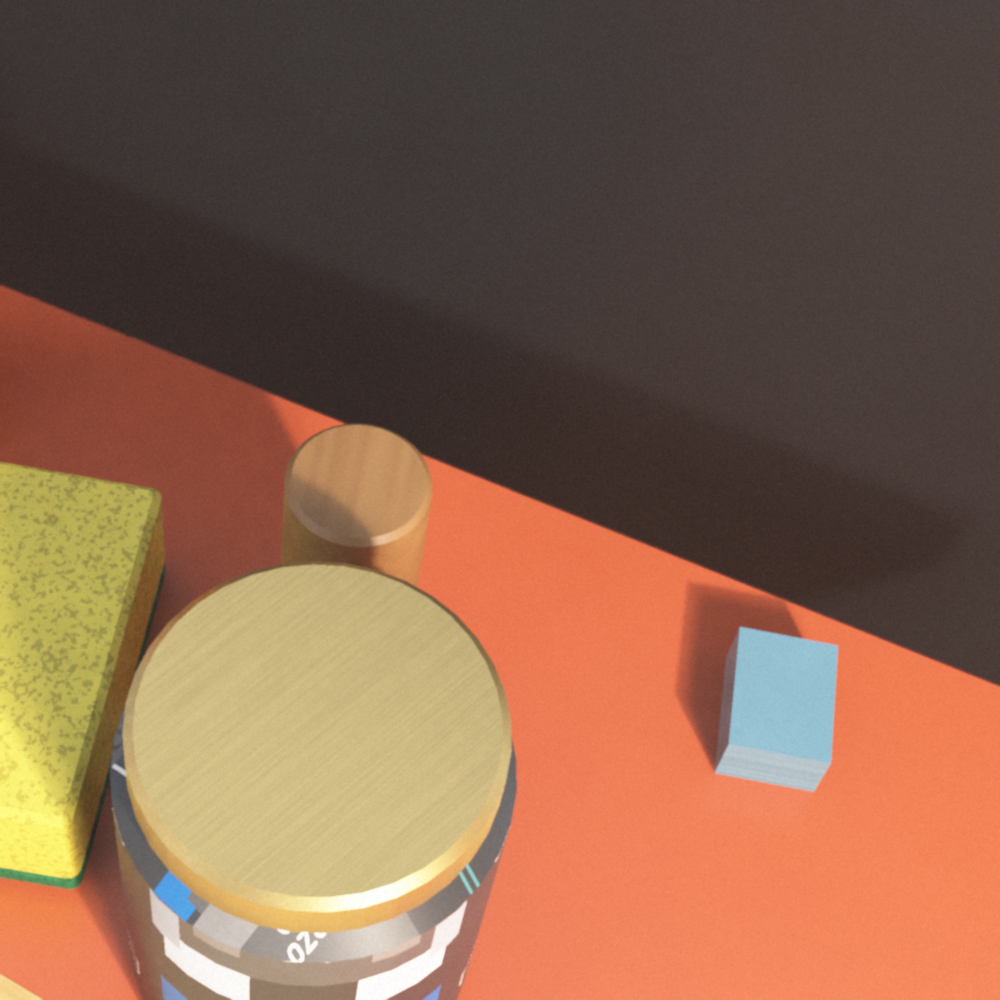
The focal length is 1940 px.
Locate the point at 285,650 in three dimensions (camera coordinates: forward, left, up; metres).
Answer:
(0.386, 0.043, -0.030)

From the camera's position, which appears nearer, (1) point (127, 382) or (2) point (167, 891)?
(2) point (167, 891)

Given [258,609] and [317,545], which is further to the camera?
[317,545]

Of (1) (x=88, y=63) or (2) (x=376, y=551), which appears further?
(1) (x=88, y=63)

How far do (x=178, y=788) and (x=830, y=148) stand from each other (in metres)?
0.375

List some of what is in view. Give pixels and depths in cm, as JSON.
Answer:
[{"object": "jar", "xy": [311, 792], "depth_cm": 37.0}]

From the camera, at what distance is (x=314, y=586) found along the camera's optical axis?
39.5cm

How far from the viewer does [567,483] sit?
0.862 meters

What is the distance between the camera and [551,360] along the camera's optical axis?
0.799m

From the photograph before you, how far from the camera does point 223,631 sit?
387 mm

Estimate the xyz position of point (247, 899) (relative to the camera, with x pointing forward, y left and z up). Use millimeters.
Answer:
(359, 47, -74)

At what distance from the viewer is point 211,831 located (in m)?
0.364

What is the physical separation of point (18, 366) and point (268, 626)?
0.203 metres

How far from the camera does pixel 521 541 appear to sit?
546 mm

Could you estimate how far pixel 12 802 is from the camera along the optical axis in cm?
44.4

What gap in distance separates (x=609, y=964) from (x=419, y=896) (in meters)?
0.126

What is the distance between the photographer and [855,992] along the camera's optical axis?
48.5 cm

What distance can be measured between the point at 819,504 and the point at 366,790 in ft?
1.523
